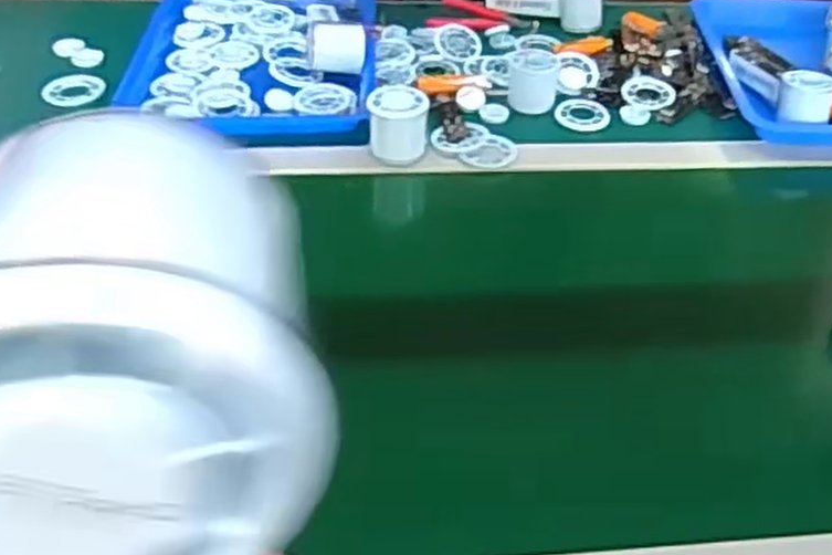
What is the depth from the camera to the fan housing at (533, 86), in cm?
92.2
